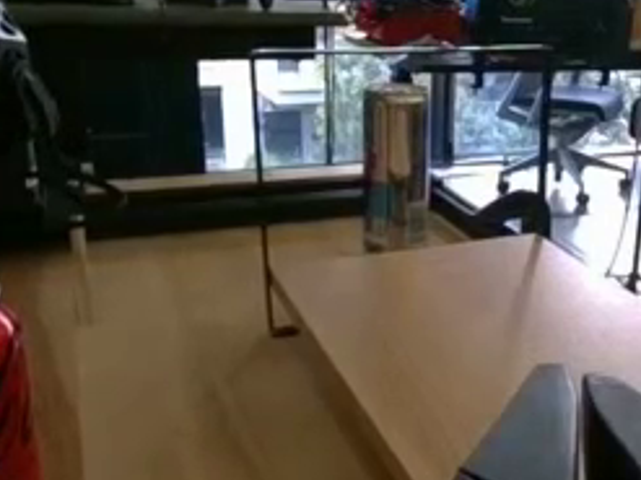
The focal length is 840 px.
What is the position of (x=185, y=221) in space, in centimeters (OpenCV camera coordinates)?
(-11.2, -1.5, 78.5)

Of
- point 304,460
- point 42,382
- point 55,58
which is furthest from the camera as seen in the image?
point 55,58

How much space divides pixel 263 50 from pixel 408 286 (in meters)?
0.746

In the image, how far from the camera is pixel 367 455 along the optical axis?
0.434m

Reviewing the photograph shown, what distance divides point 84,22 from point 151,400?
74.5 centimetres

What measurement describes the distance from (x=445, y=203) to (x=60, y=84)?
0.590 m

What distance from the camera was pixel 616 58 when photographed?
266.5 cm

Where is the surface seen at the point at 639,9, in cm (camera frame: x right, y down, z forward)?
(109.0, -80.2, 276.4)

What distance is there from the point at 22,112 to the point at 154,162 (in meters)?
2.829

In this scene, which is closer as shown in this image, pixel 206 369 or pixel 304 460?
pixel 304 460

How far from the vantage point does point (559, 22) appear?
8.413ft

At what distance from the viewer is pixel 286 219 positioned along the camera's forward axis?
2.638ft

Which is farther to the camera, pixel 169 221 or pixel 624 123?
pixel 624 123

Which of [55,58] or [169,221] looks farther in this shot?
[55,58]

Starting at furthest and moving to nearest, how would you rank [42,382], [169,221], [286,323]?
[169,221] > [286,323] > [42,382]

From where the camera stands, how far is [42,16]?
1.114 meters

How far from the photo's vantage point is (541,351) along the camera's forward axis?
44.2 centimetres

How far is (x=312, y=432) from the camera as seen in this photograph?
1.509 feet

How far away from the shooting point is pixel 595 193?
3.846 m

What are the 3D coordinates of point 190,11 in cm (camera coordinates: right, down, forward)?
(-16.2, -29.9, 118.1)

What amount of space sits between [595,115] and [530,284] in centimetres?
341.4

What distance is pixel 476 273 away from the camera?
551 millimetres

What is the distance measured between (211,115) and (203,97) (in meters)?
0.176
